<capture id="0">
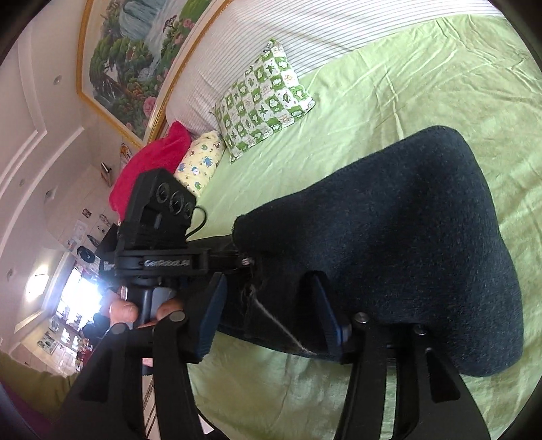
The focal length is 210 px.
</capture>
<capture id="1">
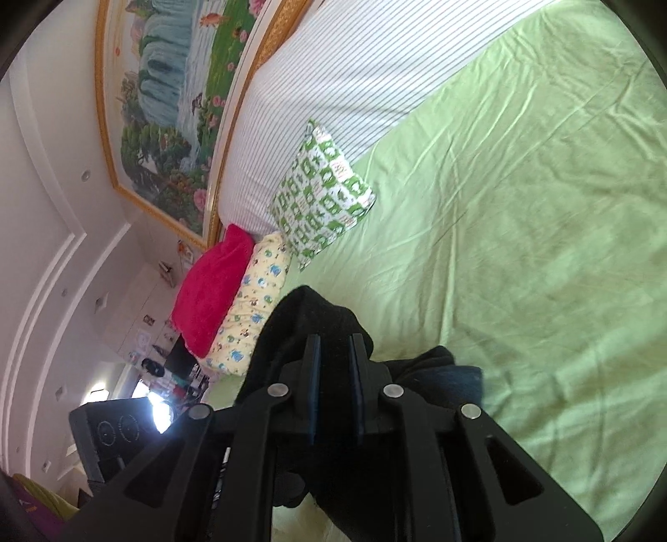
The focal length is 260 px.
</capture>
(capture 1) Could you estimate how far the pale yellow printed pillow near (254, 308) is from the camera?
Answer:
77.7 cm
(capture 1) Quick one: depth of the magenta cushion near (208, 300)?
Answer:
75.5 cm
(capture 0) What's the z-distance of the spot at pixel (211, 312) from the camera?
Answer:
8.7 cm
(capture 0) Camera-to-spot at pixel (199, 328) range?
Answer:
7.3 cm
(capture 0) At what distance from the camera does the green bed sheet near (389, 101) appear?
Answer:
24.7 cm
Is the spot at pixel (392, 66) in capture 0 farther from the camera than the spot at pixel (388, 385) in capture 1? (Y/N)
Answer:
Y
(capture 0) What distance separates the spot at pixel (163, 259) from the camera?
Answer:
12.6 cm
